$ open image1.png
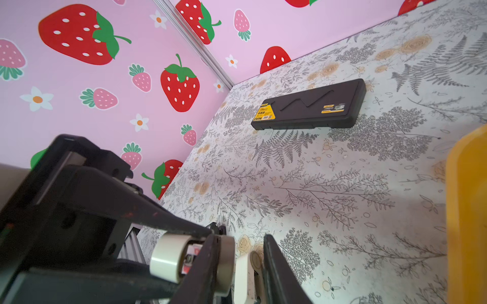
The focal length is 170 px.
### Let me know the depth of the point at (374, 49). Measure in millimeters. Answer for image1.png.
356 millimeters.

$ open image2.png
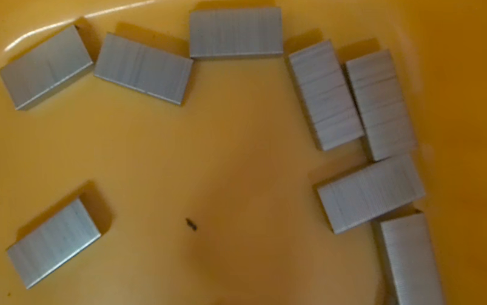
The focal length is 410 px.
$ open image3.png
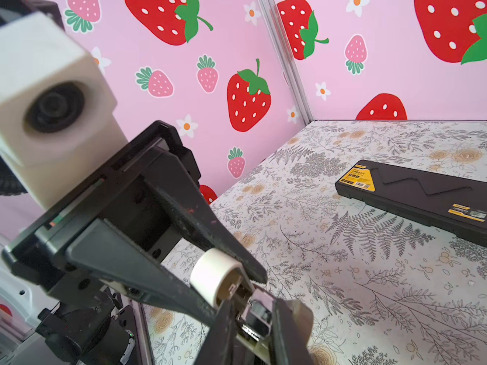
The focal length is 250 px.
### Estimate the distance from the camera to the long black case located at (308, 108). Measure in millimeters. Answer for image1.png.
351 millimeters.

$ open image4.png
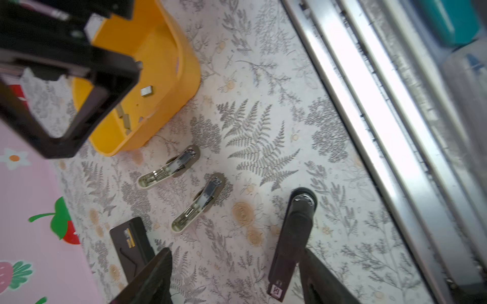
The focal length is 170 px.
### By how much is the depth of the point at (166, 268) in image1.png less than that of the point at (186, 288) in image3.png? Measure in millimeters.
27 millimeters.

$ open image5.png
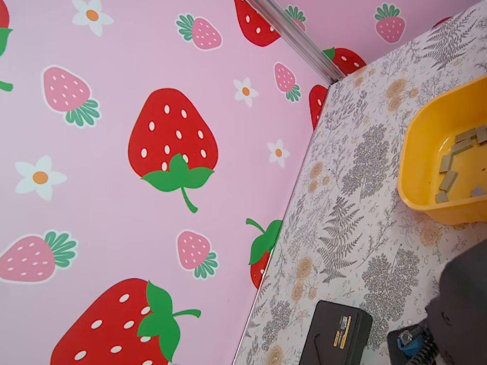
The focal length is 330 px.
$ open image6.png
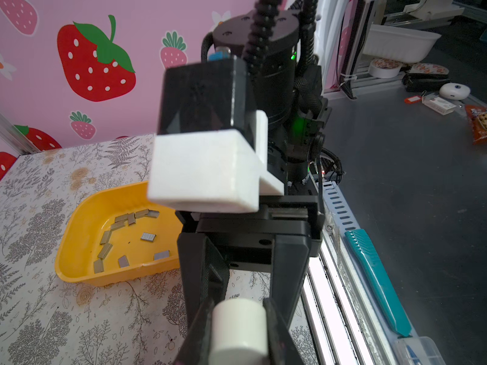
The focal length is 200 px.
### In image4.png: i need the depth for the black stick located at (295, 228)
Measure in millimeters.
192 millimeters.

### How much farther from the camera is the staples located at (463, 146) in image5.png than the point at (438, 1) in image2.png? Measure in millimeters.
306 millimeters.

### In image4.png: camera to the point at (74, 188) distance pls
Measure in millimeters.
476 millimeters.

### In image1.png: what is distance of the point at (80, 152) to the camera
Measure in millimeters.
109 millimeters.

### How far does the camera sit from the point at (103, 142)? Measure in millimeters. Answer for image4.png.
321 millimeters.

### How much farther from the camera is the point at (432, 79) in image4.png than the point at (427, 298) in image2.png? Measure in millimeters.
58 millimeters.

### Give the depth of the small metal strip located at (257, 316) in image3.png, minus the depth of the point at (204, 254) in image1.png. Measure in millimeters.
22 millimeters.

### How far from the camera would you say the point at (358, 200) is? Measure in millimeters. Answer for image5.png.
547 millimeters.

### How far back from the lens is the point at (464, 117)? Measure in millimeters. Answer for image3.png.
518 millimeters.

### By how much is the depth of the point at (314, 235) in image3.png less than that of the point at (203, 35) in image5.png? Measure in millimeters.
288 millimeters.

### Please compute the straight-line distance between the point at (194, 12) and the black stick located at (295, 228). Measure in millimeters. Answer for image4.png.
335 millimeters.

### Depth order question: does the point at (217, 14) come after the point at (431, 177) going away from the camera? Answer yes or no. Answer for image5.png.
Yes.

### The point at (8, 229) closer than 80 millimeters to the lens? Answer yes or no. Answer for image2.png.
No.

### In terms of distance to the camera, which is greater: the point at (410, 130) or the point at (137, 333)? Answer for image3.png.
The point at (410, 130).

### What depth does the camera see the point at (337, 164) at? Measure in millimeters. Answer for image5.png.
651 millimeters.

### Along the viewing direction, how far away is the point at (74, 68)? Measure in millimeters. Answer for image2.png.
112 millimeters.

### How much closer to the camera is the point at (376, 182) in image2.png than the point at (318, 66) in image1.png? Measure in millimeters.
338 millimeters.

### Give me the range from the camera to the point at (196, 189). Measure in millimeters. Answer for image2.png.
120 millimeters.

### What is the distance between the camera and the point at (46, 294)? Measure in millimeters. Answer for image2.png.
121 millimeters.

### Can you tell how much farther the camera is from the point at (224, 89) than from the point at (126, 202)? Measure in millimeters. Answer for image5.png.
123 millimeters.

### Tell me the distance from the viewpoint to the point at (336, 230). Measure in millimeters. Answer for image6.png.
364 millimeters.

